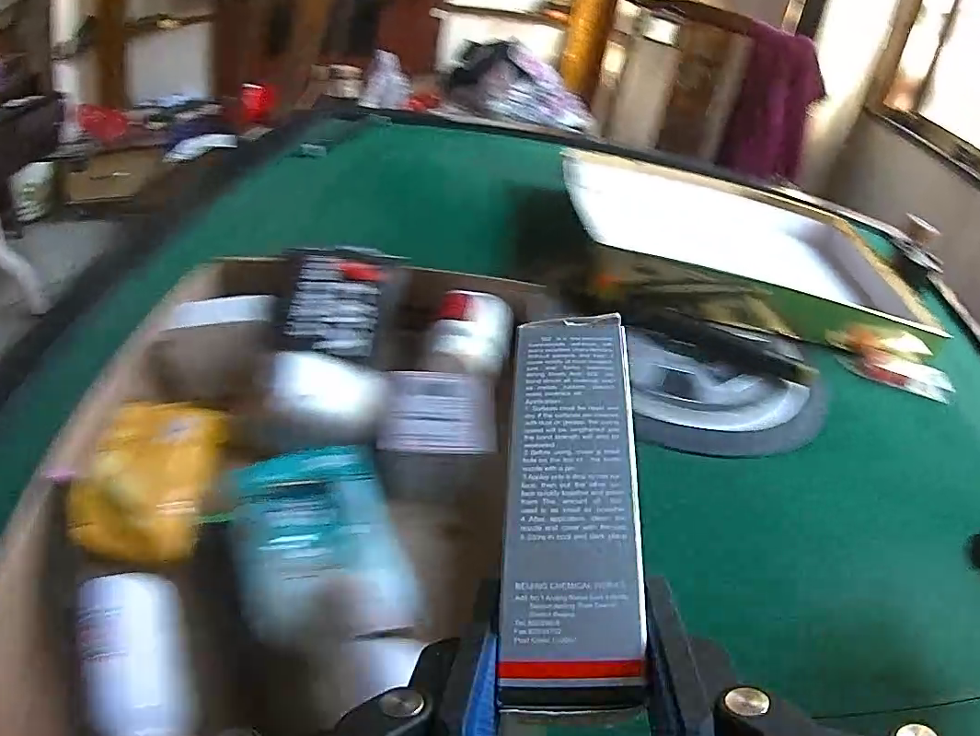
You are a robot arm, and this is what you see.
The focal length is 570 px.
If something were placed exactly halfway between the yellow packet at 138,478 and the teal tube, would it appear to the right of the yellow packet at 138,478?
yes
Suppose the camera faces due south. Is the teal tube on the east or west side of the yellow packet at 138,478?
west
